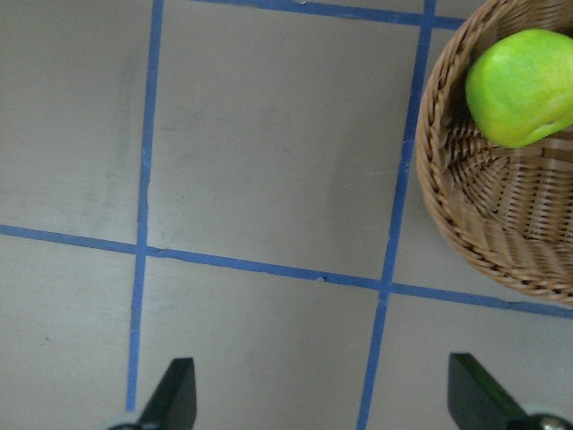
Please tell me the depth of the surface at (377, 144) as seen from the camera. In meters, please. Approximately 0.372 meters.
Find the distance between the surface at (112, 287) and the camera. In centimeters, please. Approximately 41.5 centimeters.
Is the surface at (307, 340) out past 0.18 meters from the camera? Yes.
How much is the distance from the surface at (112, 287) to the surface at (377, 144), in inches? Approximately 11.5 inches.
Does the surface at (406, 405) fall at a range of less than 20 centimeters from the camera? No.
